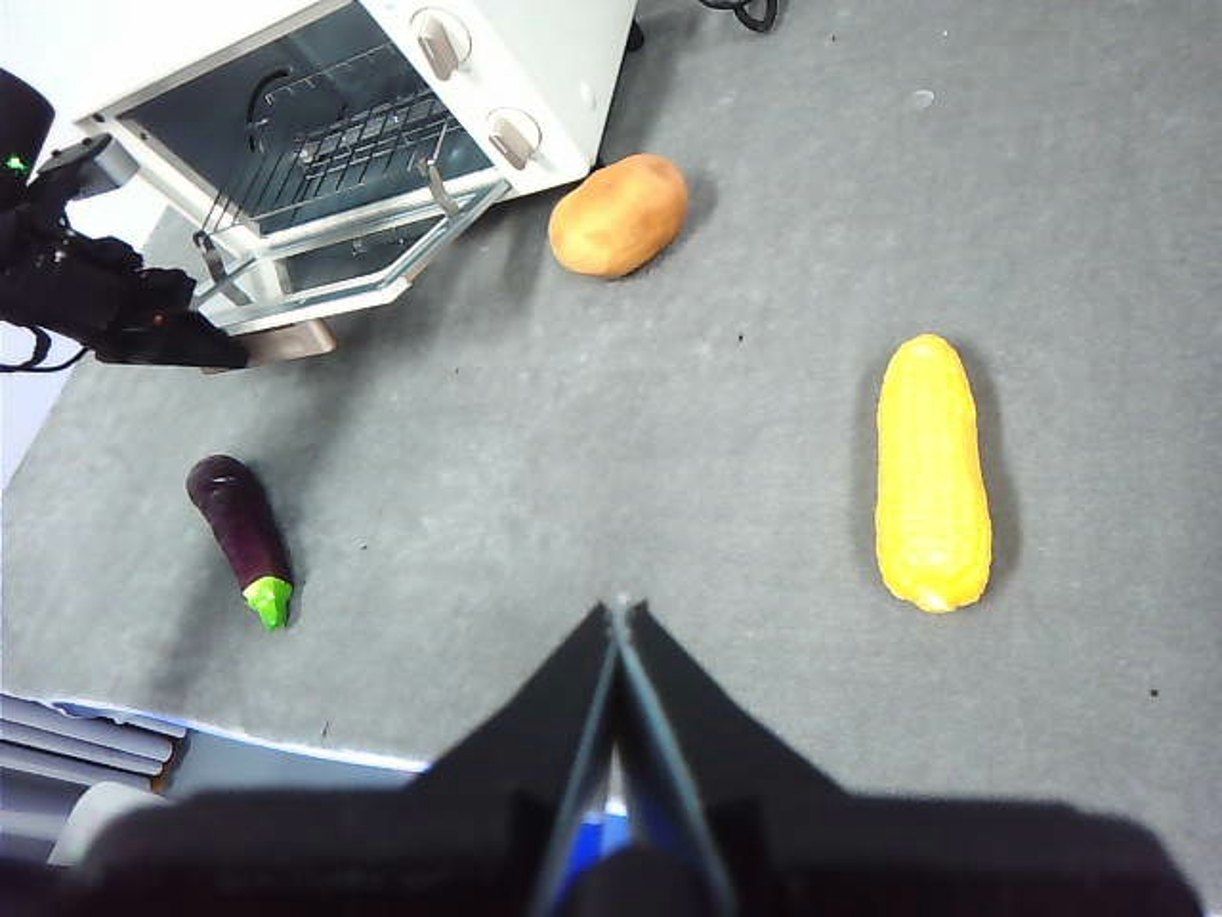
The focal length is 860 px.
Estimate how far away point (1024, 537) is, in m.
0.368
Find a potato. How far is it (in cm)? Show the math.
Position in the image: (625, 211)
Endpoints: (564, 264), (676, 169)
Apparent span = √((676 − 564)² + (264 − 169)²) = 147 px
Real span ≈ 9.0 cm
Distance from the camera = focal length × real span / apparent span = 860 × 9.0 / 147 = 52.7 cm
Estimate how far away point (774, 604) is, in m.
0.408
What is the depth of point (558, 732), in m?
0.089
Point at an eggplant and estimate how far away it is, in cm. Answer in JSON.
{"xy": [226, 491], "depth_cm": 60.1}
